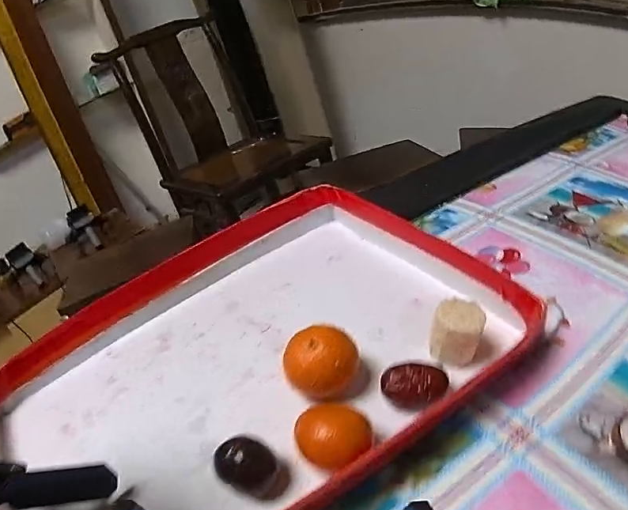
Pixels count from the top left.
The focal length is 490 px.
Along the optical axis, what's the offset from the spot at [495, 424] to the spot at [306, 228], in inches? Round it.
Answer: Roughly 7in
Along the optical axis, what's the offset from the tray at [485, 289] to the spot at [604, 194], in inches? Round it.
Answer: Roughly 4in
What's the depth to the spot at [323, 112], in inches? Round it.
Answer: Roughly 82in
Depth of the spot at [569, 448] from the viewer, in inches? Round it.
Answer: Roughly 7in
